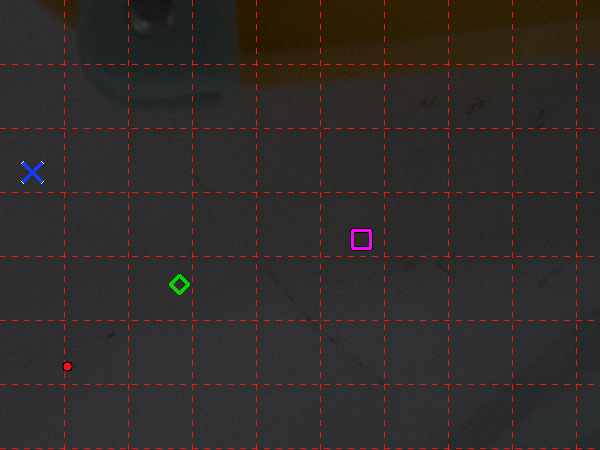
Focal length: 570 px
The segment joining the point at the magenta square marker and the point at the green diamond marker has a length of 6 centimeters.
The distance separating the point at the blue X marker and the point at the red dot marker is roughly 6 centimeters.
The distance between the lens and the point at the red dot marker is 18 centimeters.
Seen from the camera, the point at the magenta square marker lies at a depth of 18 centimeters.
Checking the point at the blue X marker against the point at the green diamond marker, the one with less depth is the point at the blue X marker.
